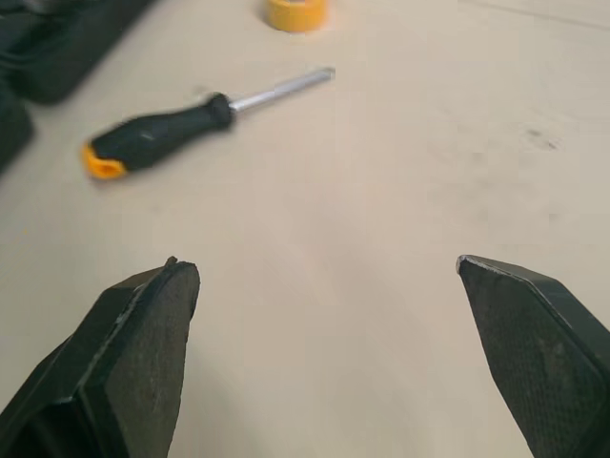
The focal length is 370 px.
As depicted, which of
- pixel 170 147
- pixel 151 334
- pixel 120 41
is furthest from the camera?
pixel 120 41

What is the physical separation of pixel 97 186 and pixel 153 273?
161mm

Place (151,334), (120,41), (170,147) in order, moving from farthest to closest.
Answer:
(120,41), (170,147), (151,334)

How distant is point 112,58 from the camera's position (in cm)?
26.4

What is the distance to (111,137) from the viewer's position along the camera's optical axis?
19.6cm

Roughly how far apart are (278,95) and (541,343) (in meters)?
0.214

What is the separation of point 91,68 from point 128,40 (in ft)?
0.151

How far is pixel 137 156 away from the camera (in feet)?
0.655

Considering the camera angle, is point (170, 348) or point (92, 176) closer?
point (170, 348)

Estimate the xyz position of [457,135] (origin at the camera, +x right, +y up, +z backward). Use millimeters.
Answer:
(93, 57, -225)

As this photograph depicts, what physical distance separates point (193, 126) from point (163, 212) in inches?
1.98

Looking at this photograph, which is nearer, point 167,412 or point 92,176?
point 167,412

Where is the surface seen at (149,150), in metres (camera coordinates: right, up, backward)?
(-0.084, 0.042, -0.201)

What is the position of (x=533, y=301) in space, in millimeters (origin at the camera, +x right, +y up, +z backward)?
(43, -13, -69)

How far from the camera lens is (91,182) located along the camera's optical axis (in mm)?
215

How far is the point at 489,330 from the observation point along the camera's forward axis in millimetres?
85

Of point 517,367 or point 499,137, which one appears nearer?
point 517,367

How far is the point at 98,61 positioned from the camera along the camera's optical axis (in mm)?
248

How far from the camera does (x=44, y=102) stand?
9.00 inches

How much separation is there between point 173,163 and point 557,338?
0.673 feet

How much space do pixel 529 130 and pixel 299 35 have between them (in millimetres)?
169

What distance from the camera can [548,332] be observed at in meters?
0.065

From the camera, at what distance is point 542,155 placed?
0.218 metres
